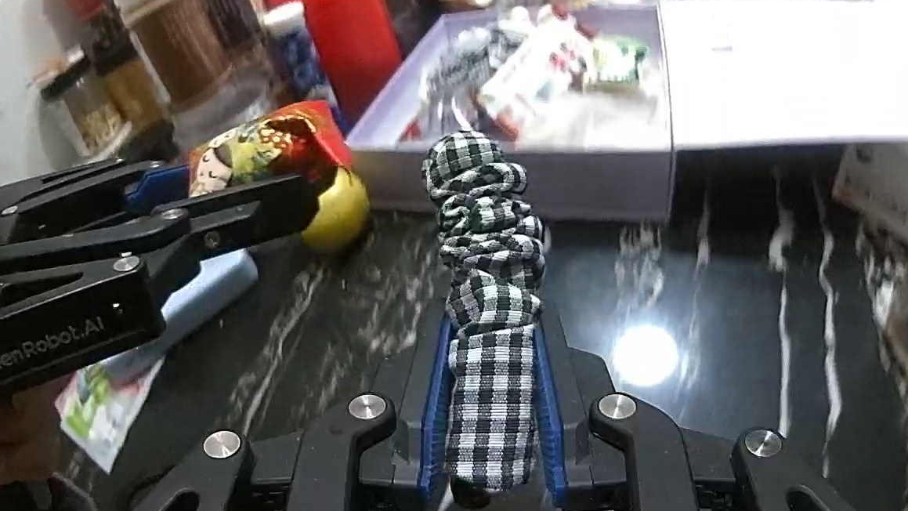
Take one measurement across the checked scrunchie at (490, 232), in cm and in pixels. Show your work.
True size ≈ 2.1 cm
Opposite edges: (448, 313), (540, 306)
Size in the image = √((540 - 448)² + (313 - 306)²) = 92 px
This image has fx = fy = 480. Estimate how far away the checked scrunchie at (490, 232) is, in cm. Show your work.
Distance from the camera = focal length × true size / size in the image = 480 × 2.1 / 92 = 11.0 cm
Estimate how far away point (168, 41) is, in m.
0.259
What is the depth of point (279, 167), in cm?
13.8
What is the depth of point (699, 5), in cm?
38.7
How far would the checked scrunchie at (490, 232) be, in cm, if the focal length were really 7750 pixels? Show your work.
Distance from the camera = focal length × true size / size in the image = 7750 × 2.1 / 92 = 176.9 cm
